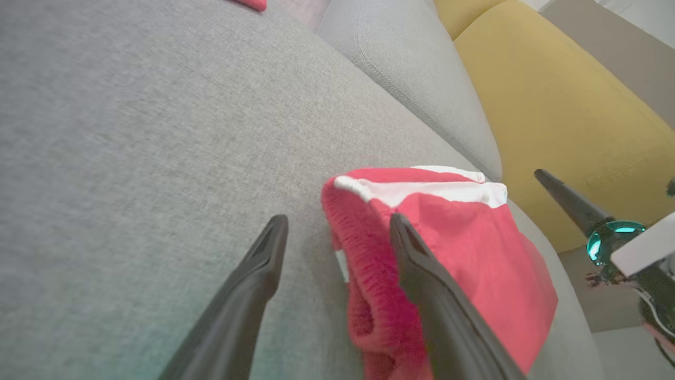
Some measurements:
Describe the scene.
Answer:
A wrist or hand-held camera looks over a grey sofa with yellow cushions behind it, tilted in the view. A crumpled red and white cloth lies on the seat near two dark gripper fingers. Another dark device with a glowing teal ring is visible at the right edge.
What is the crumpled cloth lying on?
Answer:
The cloth is lying on the grey seat of a sofa.
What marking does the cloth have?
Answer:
It has a white stripe or band along its upper edge.
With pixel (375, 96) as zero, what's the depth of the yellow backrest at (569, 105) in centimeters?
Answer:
About 38.2 cm.
